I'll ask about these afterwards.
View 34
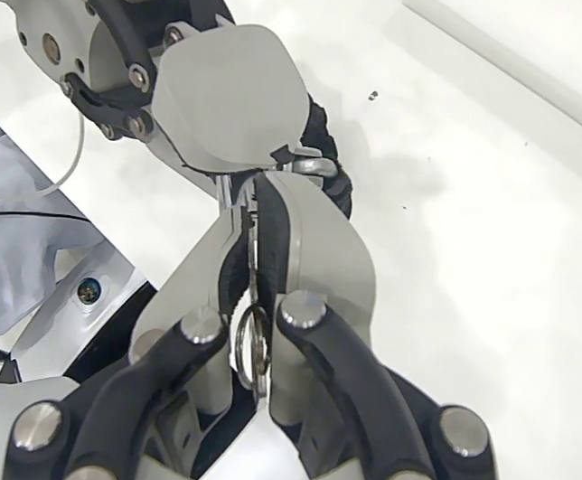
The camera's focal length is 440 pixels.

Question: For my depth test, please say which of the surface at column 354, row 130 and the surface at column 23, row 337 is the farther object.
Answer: surface at column 23, row 337

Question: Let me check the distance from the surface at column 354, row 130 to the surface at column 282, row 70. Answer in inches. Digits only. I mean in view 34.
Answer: 10.6

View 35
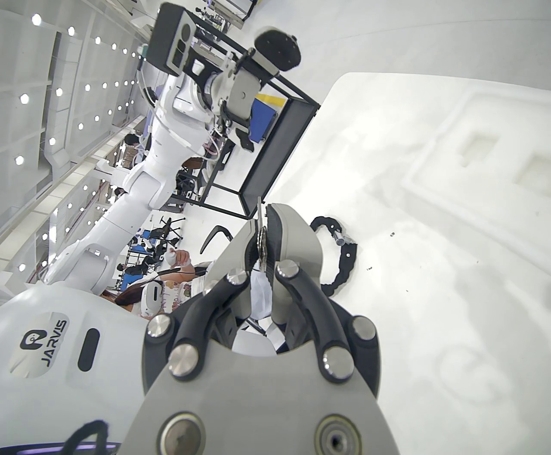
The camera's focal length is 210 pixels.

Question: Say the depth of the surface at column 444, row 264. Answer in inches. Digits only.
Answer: 12.5

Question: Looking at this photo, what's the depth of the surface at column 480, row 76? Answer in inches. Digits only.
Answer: 30.9

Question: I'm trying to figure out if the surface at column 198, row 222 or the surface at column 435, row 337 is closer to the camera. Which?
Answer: surface at column 435, row 337

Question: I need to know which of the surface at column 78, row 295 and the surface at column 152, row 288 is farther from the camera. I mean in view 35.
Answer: surface at column 152, row 288

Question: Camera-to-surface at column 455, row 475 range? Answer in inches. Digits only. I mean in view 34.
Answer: 2.7

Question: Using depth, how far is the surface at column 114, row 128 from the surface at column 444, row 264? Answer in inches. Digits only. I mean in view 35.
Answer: 303.8

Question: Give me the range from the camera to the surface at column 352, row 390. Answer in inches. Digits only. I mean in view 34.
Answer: 2.9

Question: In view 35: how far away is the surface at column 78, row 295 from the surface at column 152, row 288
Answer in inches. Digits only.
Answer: 24.2

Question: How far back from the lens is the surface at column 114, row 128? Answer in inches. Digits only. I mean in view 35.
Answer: 226.9

